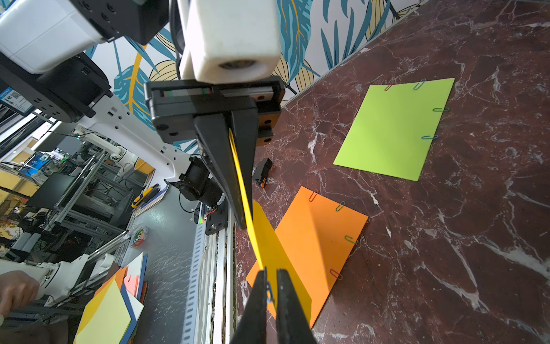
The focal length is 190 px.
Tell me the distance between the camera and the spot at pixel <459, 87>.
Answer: 34.4cm
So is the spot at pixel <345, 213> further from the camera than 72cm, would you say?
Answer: no
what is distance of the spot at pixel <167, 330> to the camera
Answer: 42.3cm
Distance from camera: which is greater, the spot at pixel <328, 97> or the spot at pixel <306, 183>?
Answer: the spot at pixel <328, 97>
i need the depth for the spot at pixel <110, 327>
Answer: 48.2cm
